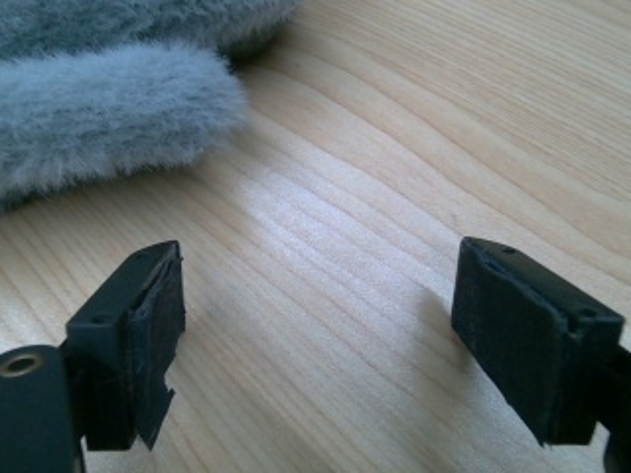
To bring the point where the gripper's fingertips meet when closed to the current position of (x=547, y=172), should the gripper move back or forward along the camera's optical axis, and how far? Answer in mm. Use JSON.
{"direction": "forward", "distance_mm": 21}

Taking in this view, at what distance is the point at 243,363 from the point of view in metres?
0.101

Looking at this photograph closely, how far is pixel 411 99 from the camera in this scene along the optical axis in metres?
0.145

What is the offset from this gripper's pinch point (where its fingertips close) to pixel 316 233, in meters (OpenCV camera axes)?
(0.000, -0.007, 0.006)

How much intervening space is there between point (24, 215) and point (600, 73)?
192 millimetres

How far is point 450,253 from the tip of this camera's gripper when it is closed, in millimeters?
37

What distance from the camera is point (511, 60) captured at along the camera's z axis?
15.6 cm

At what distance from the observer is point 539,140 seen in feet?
0.456

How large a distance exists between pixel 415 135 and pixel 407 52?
0.126ft

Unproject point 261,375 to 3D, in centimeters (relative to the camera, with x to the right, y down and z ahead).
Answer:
(-1.3, 3.3, 10.0)

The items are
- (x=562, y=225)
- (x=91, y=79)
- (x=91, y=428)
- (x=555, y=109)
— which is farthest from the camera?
(x=555, y=109)

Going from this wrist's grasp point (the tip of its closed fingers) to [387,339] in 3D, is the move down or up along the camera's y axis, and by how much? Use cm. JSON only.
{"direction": "down", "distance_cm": 1.9}

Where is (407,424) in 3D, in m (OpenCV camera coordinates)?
(0.020, 0.042, 0.098)

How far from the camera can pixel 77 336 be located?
5.8 cm

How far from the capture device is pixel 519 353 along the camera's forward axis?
0.073 m

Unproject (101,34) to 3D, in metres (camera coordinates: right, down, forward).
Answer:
(-0.060, -0.056, 0.114)

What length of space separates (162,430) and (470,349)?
7.2cm

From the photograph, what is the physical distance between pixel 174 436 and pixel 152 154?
68 mm

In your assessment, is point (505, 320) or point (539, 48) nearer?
point (505, 320)

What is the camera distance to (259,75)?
14.7 centimetres

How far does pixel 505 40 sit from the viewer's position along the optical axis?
6.35 inches

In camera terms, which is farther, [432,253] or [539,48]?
[539,48]

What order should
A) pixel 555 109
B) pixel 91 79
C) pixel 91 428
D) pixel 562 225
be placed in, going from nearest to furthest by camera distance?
pixel 91 428
pixel 91 79
pixel 562 225
pixel 555 109

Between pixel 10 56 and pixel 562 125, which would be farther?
pixel 562 125

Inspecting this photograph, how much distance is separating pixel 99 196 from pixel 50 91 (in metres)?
0.032

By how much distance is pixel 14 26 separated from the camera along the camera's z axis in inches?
4.17

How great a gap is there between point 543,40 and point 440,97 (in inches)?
2.01
